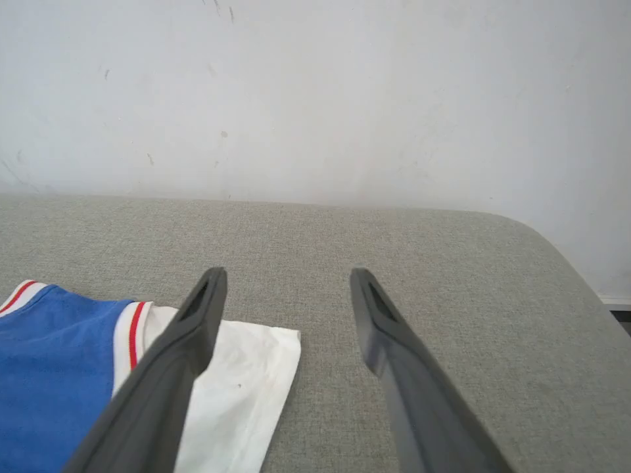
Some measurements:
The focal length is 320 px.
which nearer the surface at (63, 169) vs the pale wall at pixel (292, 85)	The pale wall at pixel (292, 85).
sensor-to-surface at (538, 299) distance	0.33 m.
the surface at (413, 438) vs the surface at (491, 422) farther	The surface at (491, 422).
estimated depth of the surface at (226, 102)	0.44 m.
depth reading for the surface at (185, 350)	0.07 m.
